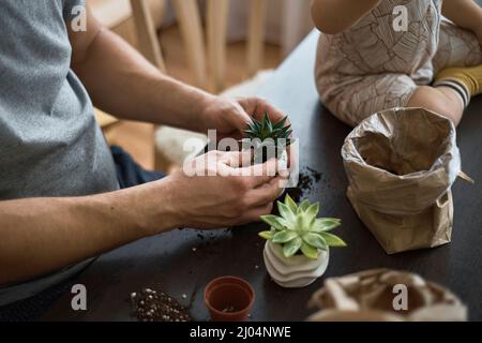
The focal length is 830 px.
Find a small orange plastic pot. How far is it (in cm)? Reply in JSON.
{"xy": [229, 299], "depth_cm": 103.7}
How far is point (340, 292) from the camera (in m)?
0.819
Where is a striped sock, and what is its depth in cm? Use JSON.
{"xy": [456, 89], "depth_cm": 136.0}
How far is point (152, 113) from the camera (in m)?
1.469
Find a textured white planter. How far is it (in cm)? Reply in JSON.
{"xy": [292, 267], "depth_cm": 104.6}
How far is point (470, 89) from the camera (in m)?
1.400
